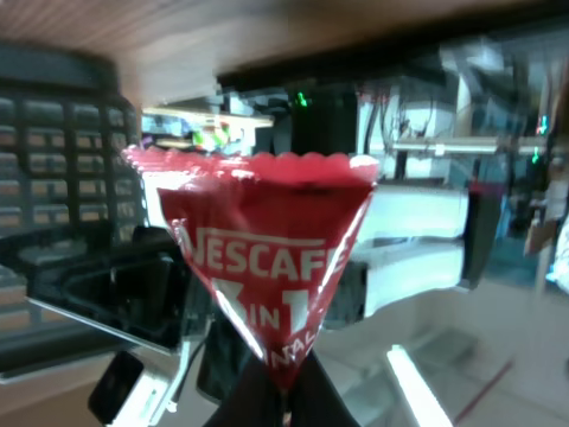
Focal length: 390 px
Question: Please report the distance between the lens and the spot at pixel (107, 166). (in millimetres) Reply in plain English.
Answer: About 353 mm.

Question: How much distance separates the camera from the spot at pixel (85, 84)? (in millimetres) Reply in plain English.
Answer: Depth: 346 mm.

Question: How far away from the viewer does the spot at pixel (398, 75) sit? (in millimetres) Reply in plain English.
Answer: Approximately 249 mm.

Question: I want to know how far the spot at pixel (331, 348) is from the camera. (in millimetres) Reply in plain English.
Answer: I'd estimate 4033 mm.

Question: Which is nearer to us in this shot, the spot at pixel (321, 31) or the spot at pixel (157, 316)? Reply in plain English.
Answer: Going with the spot at pixel (157, 316).

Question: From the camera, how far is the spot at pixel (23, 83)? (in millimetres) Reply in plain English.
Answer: I'd say 319 mm.

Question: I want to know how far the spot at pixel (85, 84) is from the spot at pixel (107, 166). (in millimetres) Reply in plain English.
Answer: Approximately 76 mm.

